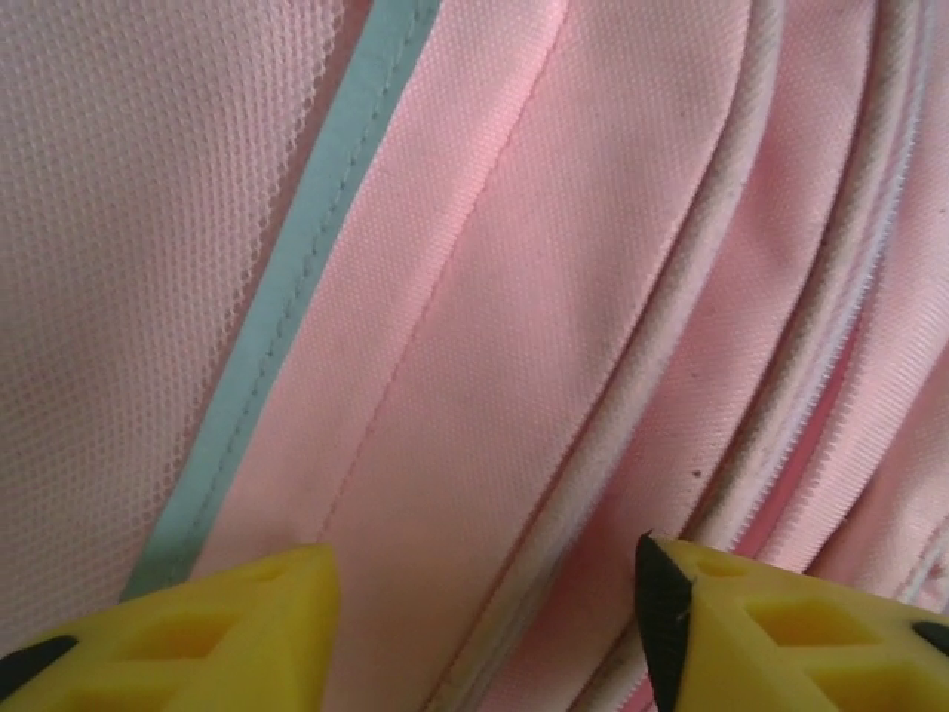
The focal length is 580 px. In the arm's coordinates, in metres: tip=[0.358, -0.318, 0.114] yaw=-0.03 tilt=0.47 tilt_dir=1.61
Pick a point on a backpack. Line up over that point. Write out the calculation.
Backpack: at (445, 295)
Spot straight below the gripper: (490, 566)
Gap right in the picture ~ -0.006 m
Gap up in the picture ~ 0.044 m
Picture right, in the arm's axes = (cos(yaw), sin(yaw)) = (cos(-0.03), sin(-0.03)) = (1.000, -0.030)
Picture up, in the arm's axes = (-sin(yaw), cos(yaw)) = (0.030, 1.000)
Move = gap right * picture right + gap up * picture up = -0.006 * (1.000, -0.030) + 0.044 * (0.030, 1.000) = (-0.005, 0.044) m
Goal = tip + move = (0.358, -0.318) + (-0.005, 0.044) = (0.353, -0.274) m
Distance to move = sqrt((-0.005)**2 + 0.044**2) = 0.044 m
Already lined up (within 0.02 m)? 0.044 >= 0.02, so no
